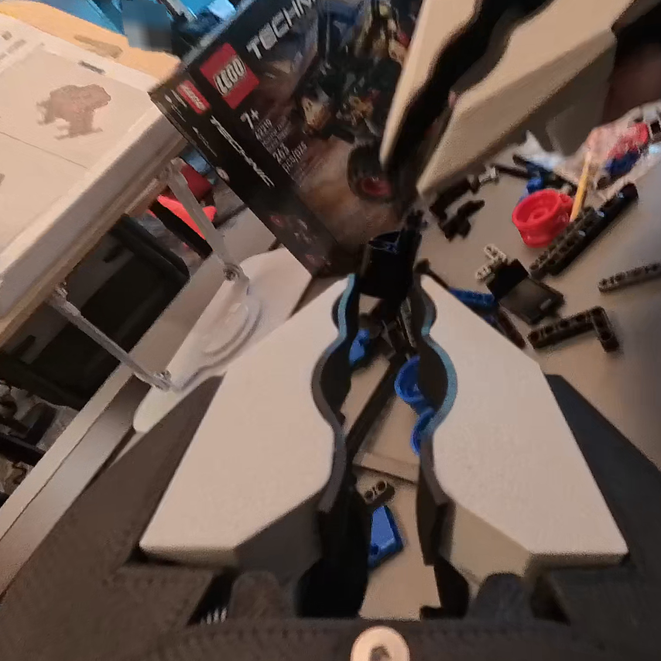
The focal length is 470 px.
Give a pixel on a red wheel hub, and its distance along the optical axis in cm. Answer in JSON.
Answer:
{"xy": [540, 217], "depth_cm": 27.9}

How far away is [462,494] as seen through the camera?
6.9 cm

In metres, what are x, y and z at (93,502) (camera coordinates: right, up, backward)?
(-0.034, -0.025, -0.074)

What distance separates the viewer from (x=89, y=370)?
1.431m

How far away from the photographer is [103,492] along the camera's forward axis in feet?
0.249

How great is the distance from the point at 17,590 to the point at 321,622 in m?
0.039

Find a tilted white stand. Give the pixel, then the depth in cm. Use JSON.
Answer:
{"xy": [78, 237], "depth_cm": 35.5}

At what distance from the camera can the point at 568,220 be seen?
27.5 centimetres

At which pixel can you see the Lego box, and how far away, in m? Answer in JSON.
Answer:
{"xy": [286, 134], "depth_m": 0.339}

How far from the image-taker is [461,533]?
0.217 ft

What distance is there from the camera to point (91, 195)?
351 mm

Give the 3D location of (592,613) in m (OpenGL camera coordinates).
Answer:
(0.032, -0.034, -0.053)

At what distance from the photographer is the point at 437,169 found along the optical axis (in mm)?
139

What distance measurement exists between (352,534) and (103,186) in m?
0.294

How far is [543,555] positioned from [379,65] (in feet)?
1.315

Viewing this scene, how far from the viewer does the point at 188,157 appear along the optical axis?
4602mm

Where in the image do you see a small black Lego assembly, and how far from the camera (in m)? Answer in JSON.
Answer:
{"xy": [384, 256], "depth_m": 0.138}
